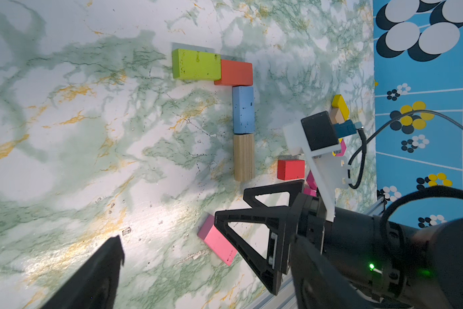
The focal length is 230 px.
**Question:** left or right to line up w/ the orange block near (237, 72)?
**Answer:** right

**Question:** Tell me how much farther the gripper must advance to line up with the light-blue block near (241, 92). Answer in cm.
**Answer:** approx. 22.7 centimetres

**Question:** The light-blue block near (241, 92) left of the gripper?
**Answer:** no

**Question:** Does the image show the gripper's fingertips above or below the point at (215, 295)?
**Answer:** above

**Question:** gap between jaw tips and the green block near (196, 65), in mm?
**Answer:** approx. 198 millimetres

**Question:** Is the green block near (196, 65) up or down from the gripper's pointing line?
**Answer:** up

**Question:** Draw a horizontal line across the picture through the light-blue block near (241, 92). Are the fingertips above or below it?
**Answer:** below

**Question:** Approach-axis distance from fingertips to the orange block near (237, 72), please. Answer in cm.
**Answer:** approx. 23.2 centimetres

